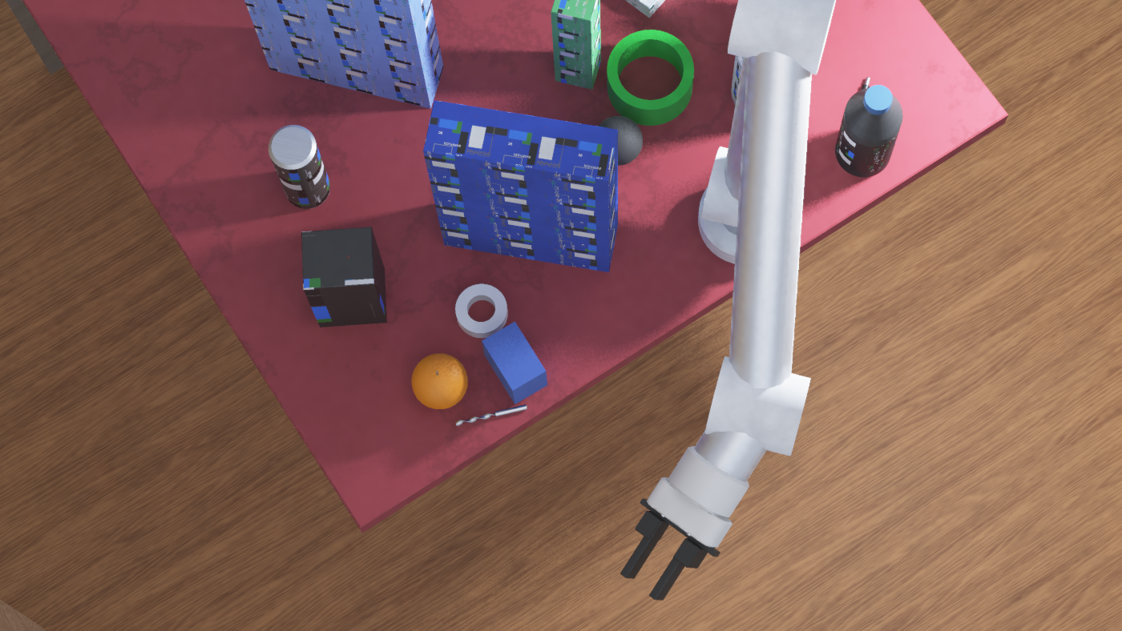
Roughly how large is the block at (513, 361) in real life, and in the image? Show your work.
Physical size ≈ 7.8 cm
Edges: (496, 332), (533, 392)
Apparent size = √((533 − 496)² + (392 − 332)²) = 70 px
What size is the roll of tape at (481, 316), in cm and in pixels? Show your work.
Physical size ≈ 6.1 cm
Edges: (481, 284), (481, 337)
Apparent size = 337 − 284 = 53 px
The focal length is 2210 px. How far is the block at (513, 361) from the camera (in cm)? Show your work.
Distance = focal length × physical size / apparent size = 2210 × 7.8 / 70 = 246.3 cm
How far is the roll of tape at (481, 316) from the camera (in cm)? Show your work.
Distance = focal length × physical size / apparent size = 2210 × 6.1 / 53 = 254.4 cm
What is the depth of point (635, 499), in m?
3.391
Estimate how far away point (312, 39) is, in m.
2.472
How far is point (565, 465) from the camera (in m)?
3.409
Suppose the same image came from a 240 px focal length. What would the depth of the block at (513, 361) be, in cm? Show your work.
Distance = focal length × physical size / apparent size = 240 × 7.8 / 70 = 26.7 cm
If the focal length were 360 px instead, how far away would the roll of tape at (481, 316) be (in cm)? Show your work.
Distance = focal length × physical size / apparent size = 360 × 6.1 / 53 = 41.4 cm
